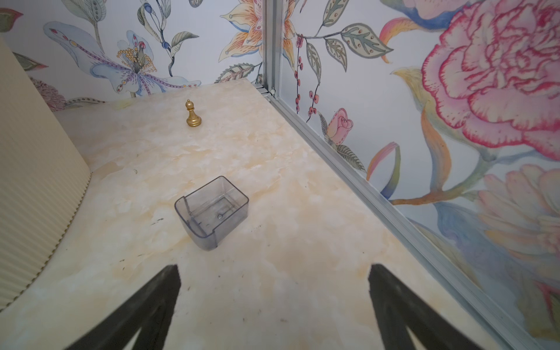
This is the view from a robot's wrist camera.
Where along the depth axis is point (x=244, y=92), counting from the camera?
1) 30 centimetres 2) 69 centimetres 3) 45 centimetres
3) 45 centimetres
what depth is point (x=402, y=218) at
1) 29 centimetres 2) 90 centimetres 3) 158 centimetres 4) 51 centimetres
1) 29 centimetres
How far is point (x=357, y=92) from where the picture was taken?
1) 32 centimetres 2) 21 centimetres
1) 32 centimetres
